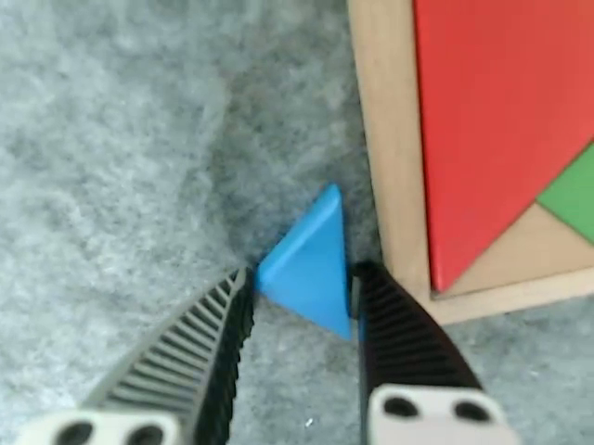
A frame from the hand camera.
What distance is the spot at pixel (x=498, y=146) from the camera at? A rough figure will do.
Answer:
Approximately 9 cm.
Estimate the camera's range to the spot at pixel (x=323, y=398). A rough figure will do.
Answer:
16 cm.
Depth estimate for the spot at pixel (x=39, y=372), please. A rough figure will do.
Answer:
Maybe 15 cm.
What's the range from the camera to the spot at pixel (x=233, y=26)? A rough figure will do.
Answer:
The spot at pixel (x=233, y=26) sits about 8 cm away.
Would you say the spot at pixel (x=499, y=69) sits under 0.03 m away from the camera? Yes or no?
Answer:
no
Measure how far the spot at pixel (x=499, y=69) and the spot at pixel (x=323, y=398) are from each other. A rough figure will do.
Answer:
12 cm
